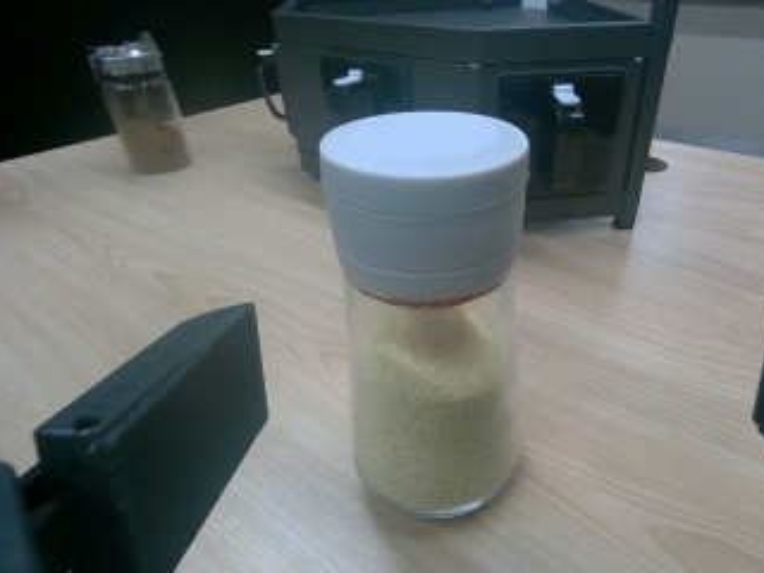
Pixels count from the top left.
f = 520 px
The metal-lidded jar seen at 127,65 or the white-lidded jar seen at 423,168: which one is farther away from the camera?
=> metal-lidded jar
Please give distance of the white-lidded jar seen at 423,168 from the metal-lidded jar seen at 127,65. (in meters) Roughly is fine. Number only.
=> 0.58
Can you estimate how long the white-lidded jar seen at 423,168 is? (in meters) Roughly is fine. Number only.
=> 0.17
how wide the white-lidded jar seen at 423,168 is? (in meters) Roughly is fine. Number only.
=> 0.06
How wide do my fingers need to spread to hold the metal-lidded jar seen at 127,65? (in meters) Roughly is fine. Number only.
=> 0.07
